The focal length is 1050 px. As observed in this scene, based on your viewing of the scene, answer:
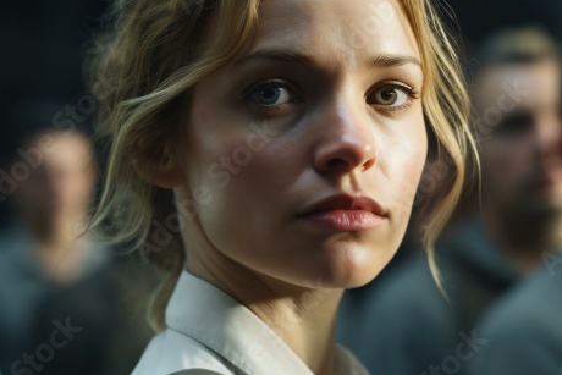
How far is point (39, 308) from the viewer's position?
3.17 meters

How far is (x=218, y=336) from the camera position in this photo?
1.03m

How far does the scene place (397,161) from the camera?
3.33 ft

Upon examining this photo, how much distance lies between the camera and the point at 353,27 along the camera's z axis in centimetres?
99

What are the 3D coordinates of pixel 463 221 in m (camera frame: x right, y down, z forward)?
(0.55, 0.10, 3.17)

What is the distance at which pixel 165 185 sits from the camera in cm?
109

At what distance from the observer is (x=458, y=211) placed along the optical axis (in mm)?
3438

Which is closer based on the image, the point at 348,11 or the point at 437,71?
the point at 348,11

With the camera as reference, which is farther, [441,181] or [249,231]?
[441,181]

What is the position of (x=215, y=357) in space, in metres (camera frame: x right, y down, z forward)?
(-0.06, 0.17, 1.02)

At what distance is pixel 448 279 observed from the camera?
276 centimetres

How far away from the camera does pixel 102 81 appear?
1224 millimetres

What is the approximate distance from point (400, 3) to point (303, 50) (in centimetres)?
16

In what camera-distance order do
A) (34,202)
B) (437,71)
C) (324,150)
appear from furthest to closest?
1. (34,202)
2. (437,71)
3. (324,150)

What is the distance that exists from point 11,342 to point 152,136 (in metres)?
2.75

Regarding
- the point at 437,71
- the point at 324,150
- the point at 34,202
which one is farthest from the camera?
the point at 34,202

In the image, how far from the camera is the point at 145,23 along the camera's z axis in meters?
1.08

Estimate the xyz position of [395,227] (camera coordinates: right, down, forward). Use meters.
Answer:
(0.11, 0.04, 1.01)

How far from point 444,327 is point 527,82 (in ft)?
2.21

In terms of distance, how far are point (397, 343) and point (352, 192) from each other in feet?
5.74

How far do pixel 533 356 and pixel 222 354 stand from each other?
1.19 m

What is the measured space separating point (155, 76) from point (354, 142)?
228 millimetres

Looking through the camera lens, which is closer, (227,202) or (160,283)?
(227,202)
